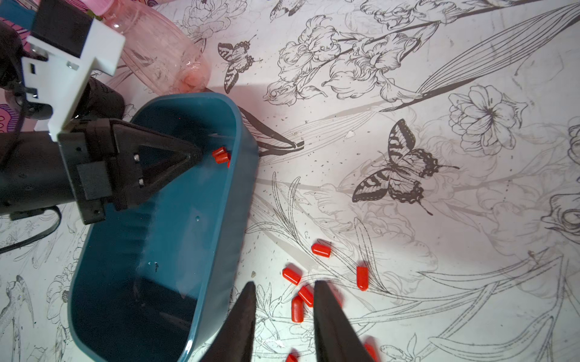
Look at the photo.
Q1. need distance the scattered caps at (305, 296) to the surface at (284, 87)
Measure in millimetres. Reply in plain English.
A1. The straight-line distance between the scattered caps at (305, 296) and the surface at (284, 87) is 225 mm.

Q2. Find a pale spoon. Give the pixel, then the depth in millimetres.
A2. I can't spot any pale spoon.

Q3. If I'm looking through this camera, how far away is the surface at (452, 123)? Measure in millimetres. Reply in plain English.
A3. The z-distance from the camera to the surface at (452, 123) is 190 mm.

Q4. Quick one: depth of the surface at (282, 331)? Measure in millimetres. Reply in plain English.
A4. The depth at the surface at (282, 331) is 193 mm.

